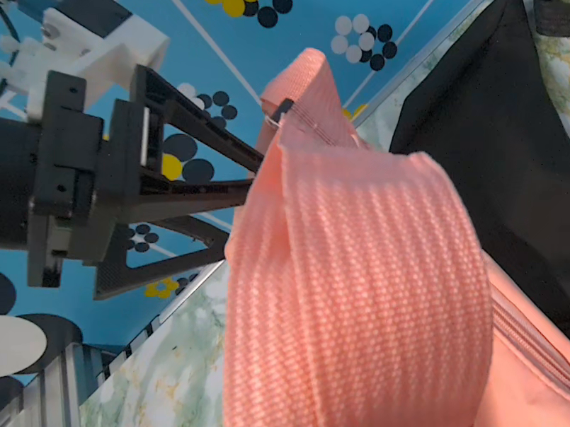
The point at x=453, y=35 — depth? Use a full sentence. Measured from the camera, the point at x=453, y=35 is 43.3 centimeters away.
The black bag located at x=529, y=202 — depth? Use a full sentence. Measured from the camera, the black bag located at x=529, y=202 is 29.2 centimeters away.
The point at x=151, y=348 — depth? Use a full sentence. Measured from the camera, the point at x=151, y=348 is 49.6 centimeters away.
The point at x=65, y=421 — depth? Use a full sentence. Measured from the camera, the point at x=65, y=421 is 53.0 centimeters away.
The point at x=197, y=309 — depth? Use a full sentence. Measured from the camera, the point at x=197, y=309 is 47.9 centimeters away.
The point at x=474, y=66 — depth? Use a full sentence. Measured from the camera, the point at x=474, y=66 is 38.8 centimeters away.
